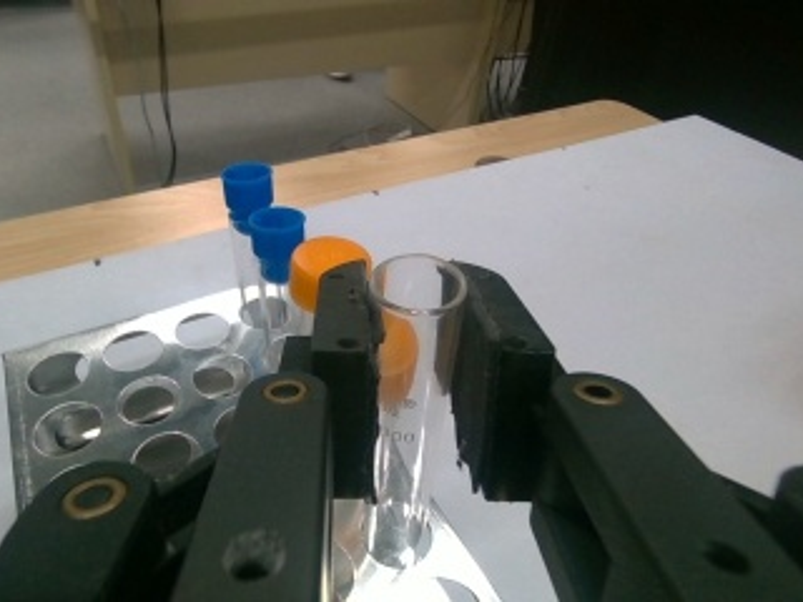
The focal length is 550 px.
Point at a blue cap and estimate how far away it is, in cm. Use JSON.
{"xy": [274, 221], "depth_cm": 15.9}
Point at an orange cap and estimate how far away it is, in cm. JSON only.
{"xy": [327, 252], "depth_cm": 13.3}
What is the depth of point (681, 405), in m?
0.276
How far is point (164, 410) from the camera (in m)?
0.166
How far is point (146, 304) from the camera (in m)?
0.306
